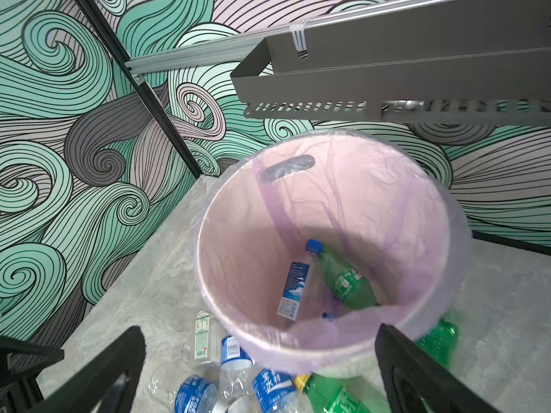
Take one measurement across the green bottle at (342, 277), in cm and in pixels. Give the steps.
True span ≈ 5.9 cm
Edges: (331, 290), (352, 266)
Span in the image = √((352 − 331)² + (290 − 266)²) = 32 px
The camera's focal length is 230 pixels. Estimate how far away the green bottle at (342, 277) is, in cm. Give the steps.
Depth = focal length × true span / span in the image = 230 × 5.9 / 32 = 42.4 cm
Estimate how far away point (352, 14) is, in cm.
31.5
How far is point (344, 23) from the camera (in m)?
0.32
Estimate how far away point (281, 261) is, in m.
0.49
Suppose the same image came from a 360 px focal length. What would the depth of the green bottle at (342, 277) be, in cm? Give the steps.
Depth = focal length × true span / span in the image = 360 × 5.9 / 32 = 66.4 cm
